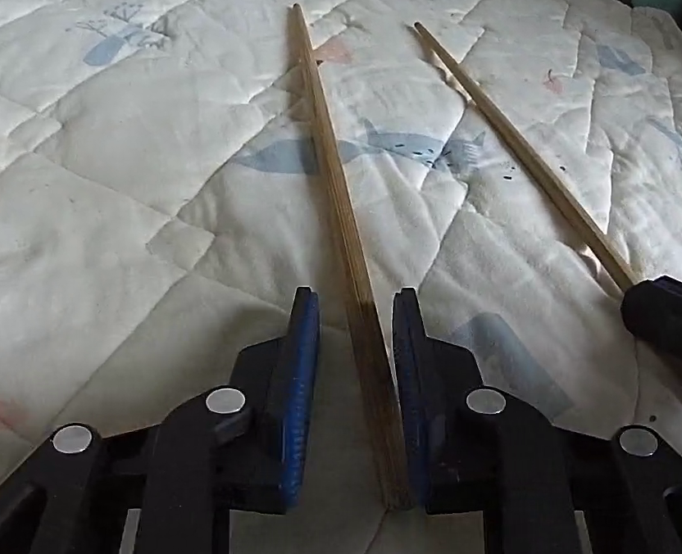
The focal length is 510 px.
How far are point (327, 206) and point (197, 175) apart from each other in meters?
0.043

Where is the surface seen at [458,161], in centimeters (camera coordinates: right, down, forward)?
(4.6, -4.4, 18.8)

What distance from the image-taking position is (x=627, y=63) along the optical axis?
292 mm

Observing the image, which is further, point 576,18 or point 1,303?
point 576,18

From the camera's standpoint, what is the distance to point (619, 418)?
0.420ft

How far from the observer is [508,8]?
309 millimetres

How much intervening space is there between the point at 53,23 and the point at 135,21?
0.043 metres

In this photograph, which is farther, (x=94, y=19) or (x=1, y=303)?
(x=94, y=19)

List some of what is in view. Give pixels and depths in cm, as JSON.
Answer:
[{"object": "loose chopstick", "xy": [331, 170], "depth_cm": 16.6}]

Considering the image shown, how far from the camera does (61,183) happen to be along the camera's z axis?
5.58 inches

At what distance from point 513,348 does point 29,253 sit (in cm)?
14.0

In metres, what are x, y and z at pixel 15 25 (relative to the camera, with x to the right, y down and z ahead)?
(-0.163, -0.113, 0.187)

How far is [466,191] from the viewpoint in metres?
0.178

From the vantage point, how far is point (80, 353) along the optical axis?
114mm

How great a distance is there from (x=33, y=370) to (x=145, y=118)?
101mm

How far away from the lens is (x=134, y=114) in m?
0.167

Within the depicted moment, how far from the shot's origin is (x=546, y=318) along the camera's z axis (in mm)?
147

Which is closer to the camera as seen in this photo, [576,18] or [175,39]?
[175,39]
